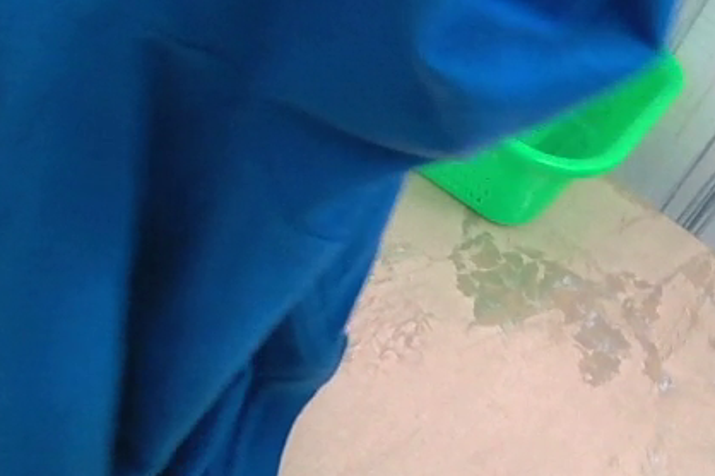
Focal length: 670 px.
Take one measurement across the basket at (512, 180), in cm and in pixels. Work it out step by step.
Actual size ≈ 18.2 cm
Edges: (461, 201), (668, 106)
Size in the image = sqrt((668 - 461)^2 + (201 - 106)^2) = 228 px
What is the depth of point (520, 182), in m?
0.472
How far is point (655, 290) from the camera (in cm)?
53.6
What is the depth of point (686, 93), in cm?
61.3
